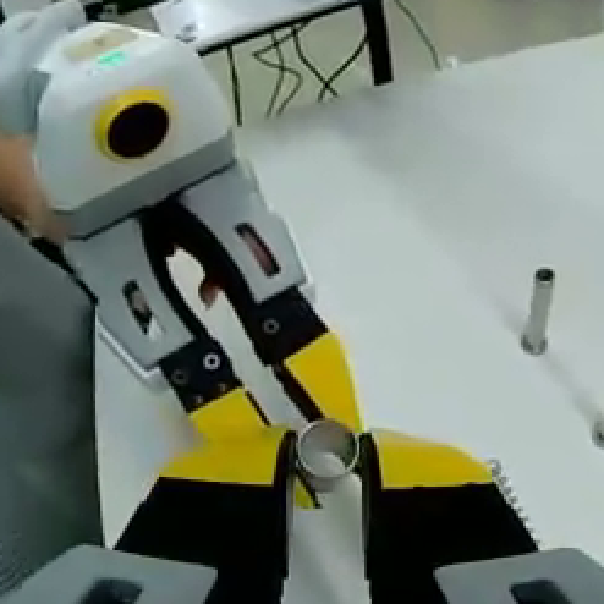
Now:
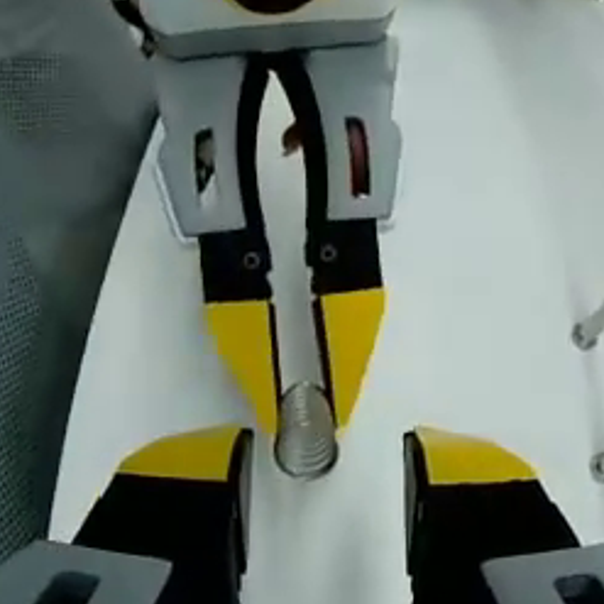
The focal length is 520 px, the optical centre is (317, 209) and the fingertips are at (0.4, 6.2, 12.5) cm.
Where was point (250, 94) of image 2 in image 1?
[153, 245]
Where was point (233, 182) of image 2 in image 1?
[169, 311]
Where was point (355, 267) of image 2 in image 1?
[298, 325]
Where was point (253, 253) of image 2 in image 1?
[210, 355]
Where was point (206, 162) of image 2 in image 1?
[142, 309]
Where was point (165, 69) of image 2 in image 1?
[78, 249]
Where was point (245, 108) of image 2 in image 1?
[154, 256]
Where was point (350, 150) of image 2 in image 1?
[250, 248]
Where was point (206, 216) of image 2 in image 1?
[158, 346]
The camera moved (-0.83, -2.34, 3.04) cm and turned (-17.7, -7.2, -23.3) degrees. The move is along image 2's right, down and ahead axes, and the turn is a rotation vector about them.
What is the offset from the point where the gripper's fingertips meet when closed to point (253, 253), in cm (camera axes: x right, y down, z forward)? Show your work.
In image 1: (210, 355)
Lens distortion: too large to triangulate
Estimated depth: about 15.8 cm
Right of the camera = (x - centre x) * depth / focal length = (253 - 317) * 15.8 / 520 = -1.9 cm
Down from the camera = (y - centre y) * depth / focal length = (253 - 209) * 15.8 / 520 = 1.3 cm
Offset = (right, down, depth) - fingertips = (-1.9, 1.3, 15.8) - (0.4, 6.2, 12.5) = (-2.3, -4.9, 3.3) cm
Would the fingertips close on that exact spot? no
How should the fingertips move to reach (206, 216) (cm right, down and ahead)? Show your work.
In image 1: (158, 346)
Lens distortion: too large to triangulate
Estimated depth: about 15.7 cm
Right of the camera = (x - centre x) * depth / focal length = (206 - 317) * 15.7 / 520 = -3.4 cm
Down from the camera = (y - centre y) * depth / focal length = (216 - 209) * 15.7 / 520 = 0.2 cm
Offset = (right, down, depth) - fingertips = (-3.4, 0.2, 15.7) - (0.4, 6.2, 12.5) = (-3.8, -6.0, 3.2) cm
Would the fingertips close on that exact spot? no
